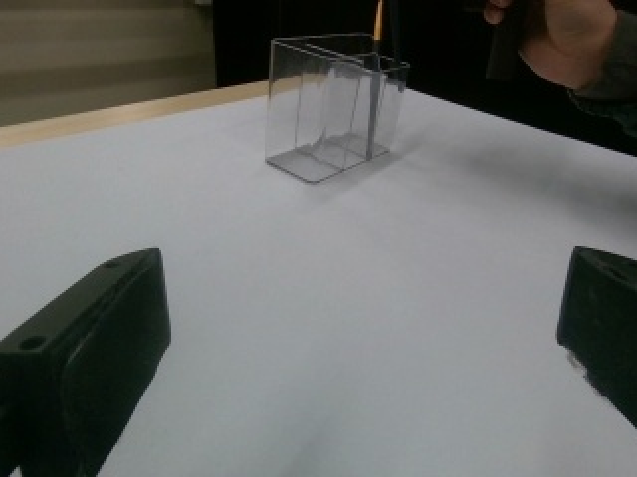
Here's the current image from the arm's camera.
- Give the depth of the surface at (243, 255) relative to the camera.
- 267 millimetres
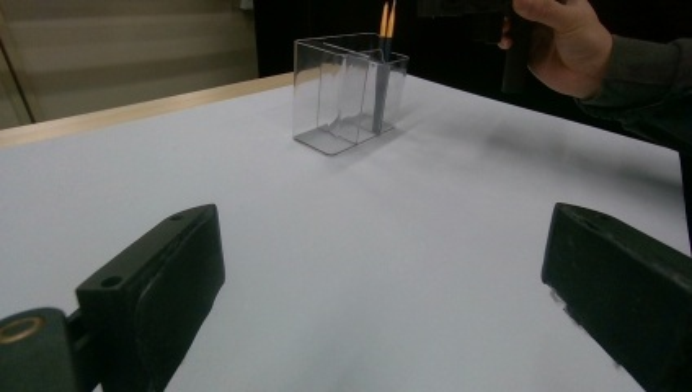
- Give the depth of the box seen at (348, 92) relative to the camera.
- 336 millimetres
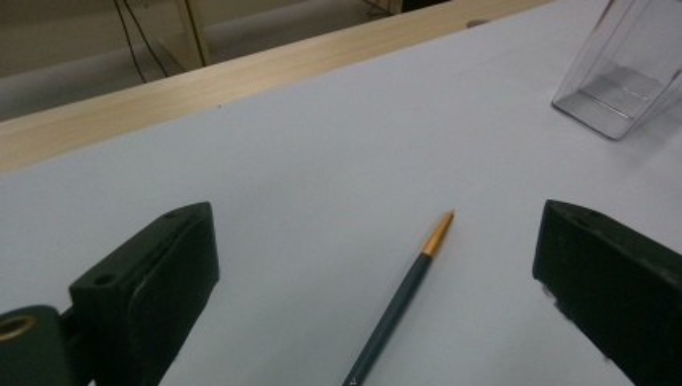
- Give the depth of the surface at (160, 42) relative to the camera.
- 1212 millimetres
